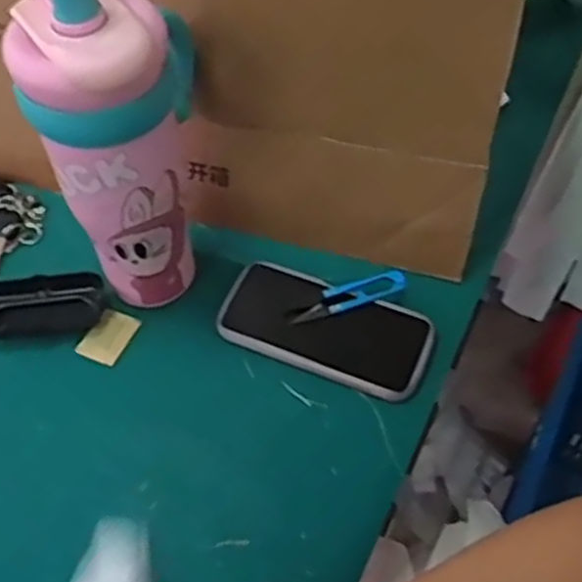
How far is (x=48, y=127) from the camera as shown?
48.2cm

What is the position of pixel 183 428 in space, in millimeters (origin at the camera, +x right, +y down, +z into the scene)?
(-85, 108, 586)

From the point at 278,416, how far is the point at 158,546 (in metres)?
0.14

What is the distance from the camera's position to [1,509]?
559 mm

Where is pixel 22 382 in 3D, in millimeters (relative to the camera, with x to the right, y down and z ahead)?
(-223, 76, 617)

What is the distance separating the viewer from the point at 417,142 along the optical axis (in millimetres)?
644

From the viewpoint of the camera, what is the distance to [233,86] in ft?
2.05

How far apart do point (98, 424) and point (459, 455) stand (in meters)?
0.90

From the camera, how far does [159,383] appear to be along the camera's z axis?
23.88 inches

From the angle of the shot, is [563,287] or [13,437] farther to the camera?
[563,287]

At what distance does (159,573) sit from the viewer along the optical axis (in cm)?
51.6

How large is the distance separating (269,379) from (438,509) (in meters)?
0.75

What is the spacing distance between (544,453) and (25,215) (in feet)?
2.63

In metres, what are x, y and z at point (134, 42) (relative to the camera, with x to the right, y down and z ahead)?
(-0.093, -0.147, 0.446)

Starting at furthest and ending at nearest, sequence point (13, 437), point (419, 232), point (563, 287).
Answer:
point (563, 287), point (419, 232), point (13, 437)

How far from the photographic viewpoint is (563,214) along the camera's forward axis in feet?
3.37

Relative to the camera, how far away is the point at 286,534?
1.768ft

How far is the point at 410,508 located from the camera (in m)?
1.20

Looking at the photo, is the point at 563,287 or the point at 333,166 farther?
the point at 563,287

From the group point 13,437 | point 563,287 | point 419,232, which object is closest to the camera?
point 13,437

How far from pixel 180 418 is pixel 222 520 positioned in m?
0.09

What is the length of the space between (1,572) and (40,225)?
0.32 metres

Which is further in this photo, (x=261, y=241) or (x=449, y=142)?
(x=261, y=241)
